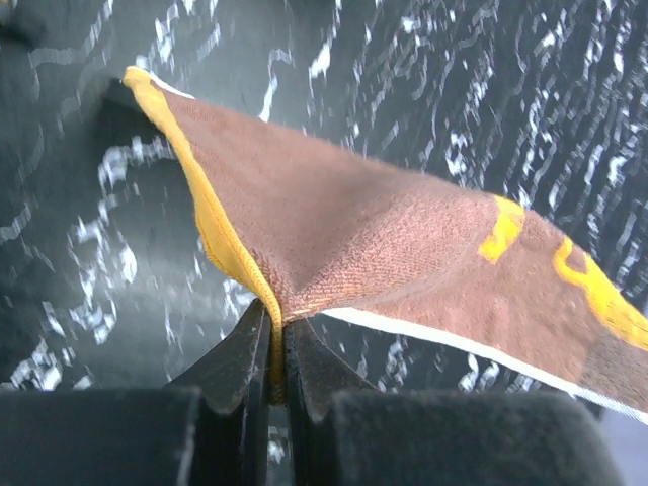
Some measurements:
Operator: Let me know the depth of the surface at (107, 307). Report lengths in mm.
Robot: 329
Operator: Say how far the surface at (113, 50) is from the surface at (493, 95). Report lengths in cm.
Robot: 38.3
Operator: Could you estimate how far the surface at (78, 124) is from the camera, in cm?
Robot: 29.1
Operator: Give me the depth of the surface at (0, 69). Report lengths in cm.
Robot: 26.2
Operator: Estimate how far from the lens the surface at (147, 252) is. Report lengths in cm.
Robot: 33.5
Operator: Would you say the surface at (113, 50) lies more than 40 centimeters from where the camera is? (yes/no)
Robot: No
